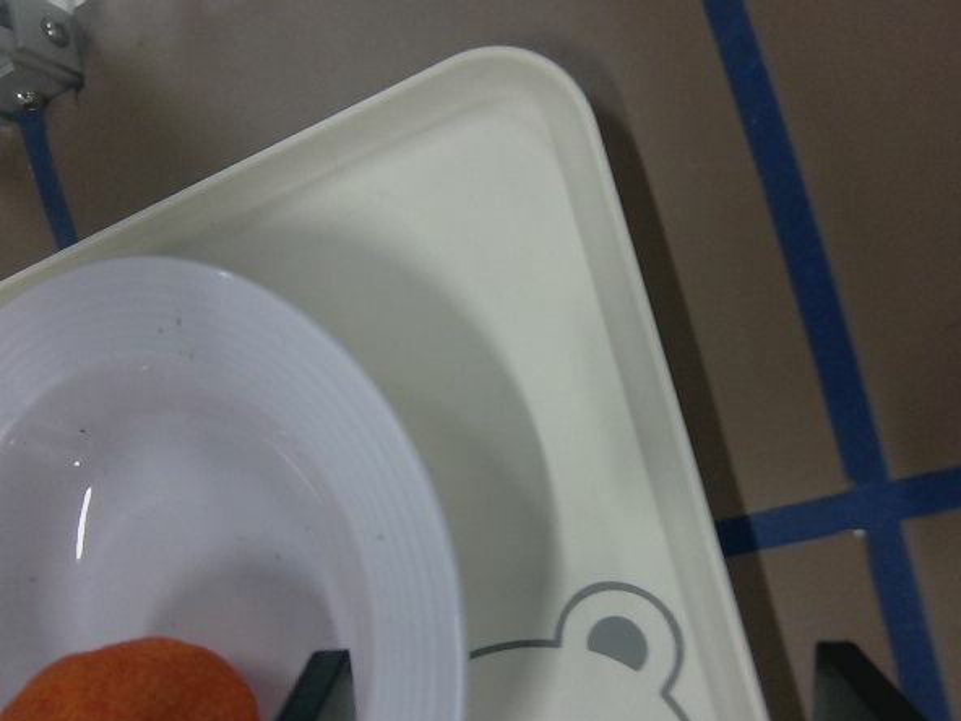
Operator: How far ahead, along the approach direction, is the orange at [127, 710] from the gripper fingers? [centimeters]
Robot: 3.2 cm
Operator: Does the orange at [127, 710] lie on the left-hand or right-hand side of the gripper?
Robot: Left
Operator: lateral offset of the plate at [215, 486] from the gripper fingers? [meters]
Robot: 0.112 m to the left
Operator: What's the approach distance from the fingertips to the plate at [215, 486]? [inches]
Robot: 3.4 in
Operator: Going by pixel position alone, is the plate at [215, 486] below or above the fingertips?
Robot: Above
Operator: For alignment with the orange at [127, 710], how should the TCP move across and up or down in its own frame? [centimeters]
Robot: 11.5 cm to the left / 3.0 cm down
